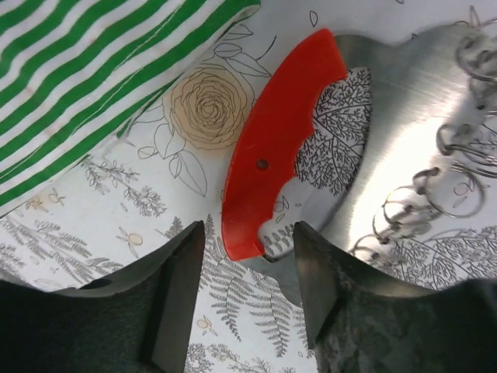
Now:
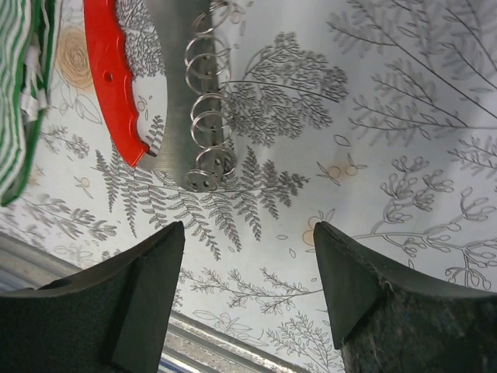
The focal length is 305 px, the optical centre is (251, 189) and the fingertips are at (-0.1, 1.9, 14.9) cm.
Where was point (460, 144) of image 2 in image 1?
out of view
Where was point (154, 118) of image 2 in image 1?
[289, 226]
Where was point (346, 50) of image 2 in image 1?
out of view
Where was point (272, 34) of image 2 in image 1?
[484, 222]
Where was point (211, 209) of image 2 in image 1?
[301, 321]
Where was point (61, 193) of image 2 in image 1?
[85, 234]
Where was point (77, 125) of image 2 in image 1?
[159, 179]
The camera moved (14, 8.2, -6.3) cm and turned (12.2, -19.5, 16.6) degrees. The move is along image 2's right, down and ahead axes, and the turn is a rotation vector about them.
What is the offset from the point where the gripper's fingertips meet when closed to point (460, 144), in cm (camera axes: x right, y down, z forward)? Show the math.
Match in image 1: out of view, so can't triangulate
Depth by eye ≈ 14.1 cm
Right of the camera = (x - centre x) × depth / focal length = (460 - 251) × 14.1 / 305 = 9.7 cm
Down from the camera = (y - centre y) × depth / focal length = (144 - 189) × 14.1 / 305 = -2.1 cm
Offset = (right, down, depth) - fingertips = (9.7, -2.1, 14.1) - (-0.1, 1.9, 14.9) = (9.8, -4.0, -0.8) cm
Between the fingers? no
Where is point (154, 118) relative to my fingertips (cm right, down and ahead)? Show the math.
Match in image 1: (289, 226)
Lens distortion: small
Corrected for the turn = (289, 226) rotated by (-12.2, 19.5, -16.6) degrees = (429, 271)
Parallax in x = 429 - 154 = 275 px
Pixels from centre = 429 - 251 = 178 px
Depth = (focal length × move right - pixels from centre × move ahead) / parallax = (305 × 14 - 178 × (-6.3)) / 275 = (4270 - (-1121.4)) / 275 = 5391.4 / 275 = 19.6 cm
Right of the camera = (x - centre x) × depth / focal length = (154 - 251) × 19.6 / 305 = -6.2 cm
Down from the camera = (y - centre y) × depth / focal length = (118 - 189) × 19.6 / 305 = -4.6 cm
Offset = (right, down, depth) - fingertips = (-6.2, -4.6, 19.6) - (-0.1, 1.9, 14.9) = (-6.1, -6.5, 4.7) cm
Between the fingers? no
